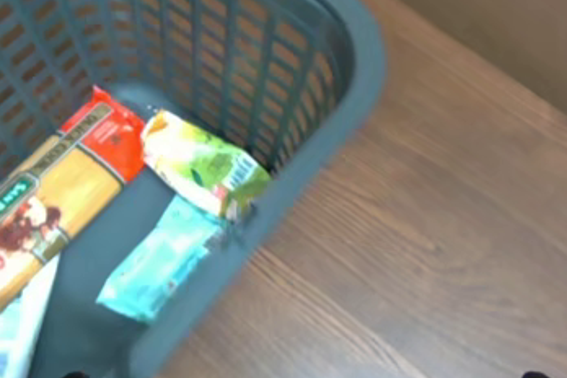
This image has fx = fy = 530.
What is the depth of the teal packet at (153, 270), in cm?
49.0
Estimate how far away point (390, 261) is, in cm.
58.0
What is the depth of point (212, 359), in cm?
52.3
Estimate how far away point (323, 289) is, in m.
0.561
